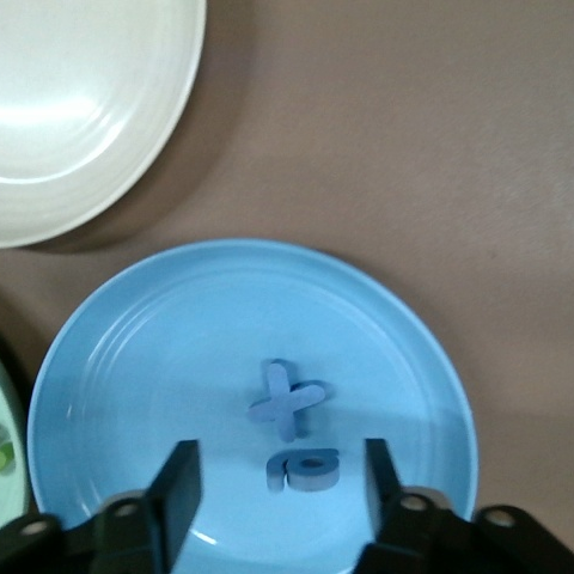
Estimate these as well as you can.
Operator: Imagine someone sliding the small blue letter at (304, 469) over to the blue plate at (156, 359). Right or left, in the image?
Robot: left
Operator: Tell me whether the blue plate at (156, 359) needs to go down or up in the image to reach the small blue letter at (304, 469).
Robot: down
